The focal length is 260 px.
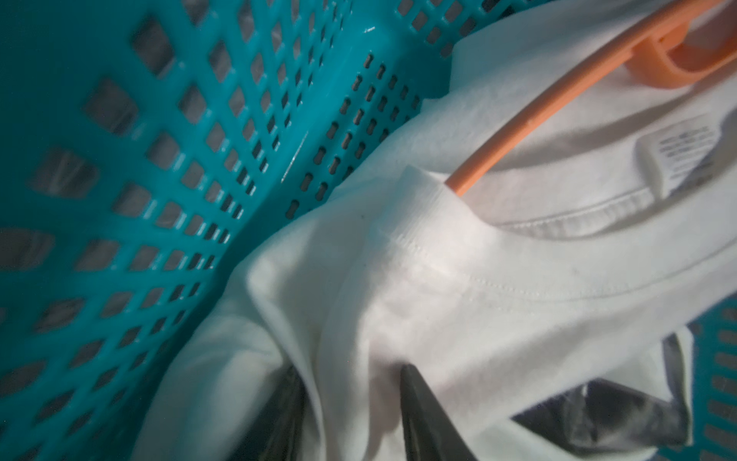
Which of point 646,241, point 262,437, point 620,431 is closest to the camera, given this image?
point 262,437

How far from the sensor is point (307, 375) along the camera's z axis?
0.268 feet

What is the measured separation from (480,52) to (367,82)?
0.189 feet

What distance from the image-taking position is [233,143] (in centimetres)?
8.8

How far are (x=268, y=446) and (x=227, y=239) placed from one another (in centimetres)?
7.5

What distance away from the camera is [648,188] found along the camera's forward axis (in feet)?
0.288

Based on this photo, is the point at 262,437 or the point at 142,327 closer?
the point at 262,437

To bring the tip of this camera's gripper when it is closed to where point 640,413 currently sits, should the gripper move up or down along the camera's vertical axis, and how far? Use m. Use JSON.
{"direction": "down", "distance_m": 0.022}

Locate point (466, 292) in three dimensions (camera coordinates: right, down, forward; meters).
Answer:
(0.038, 0.019, 0.088)

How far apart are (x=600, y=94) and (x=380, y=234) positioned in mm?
93

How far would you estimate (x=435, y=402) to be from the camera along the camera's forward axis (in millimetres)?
70

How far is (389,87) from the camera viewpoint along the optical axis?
0.490 feet

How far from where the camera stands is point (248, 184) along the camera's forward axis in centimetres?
10.6

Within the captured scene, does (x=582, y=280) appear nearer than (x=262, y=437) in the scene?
No

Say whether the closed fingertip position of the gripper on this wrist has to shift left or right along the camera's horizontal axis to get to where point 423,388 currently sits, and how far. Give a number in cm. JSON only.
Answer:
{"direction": "right", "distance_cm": 2.0}

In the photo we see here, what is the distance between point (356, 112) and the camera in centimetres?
14.1

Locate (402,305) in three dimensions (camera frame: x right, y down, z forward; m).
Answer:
(0.016, 0.023, 0.087)

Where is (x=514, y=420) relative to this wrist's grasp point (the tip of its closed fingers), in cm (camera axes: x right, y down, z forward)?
(6.8, 2.5, 1.6)

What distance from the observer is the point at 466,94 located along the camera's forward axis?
0.347ft

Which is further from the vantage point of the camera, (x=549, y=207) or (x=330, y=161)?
(x=330, y=161)

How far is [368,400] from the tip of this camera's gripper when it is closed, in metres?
0.015

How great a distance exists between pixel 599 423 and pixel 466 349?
0.273 feet

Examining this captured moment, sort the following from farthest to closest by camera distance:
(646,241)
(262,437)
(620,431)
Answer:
(620,431), (646,241), (262,437)

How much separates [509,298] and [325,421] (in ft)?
0.236

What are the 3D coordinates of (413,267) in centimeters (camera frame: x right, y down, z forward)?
(1.8, 1.0, 8.1)

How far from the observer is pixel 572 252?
0.089 metres

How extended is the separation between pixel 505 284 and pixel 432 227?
3.3 cm
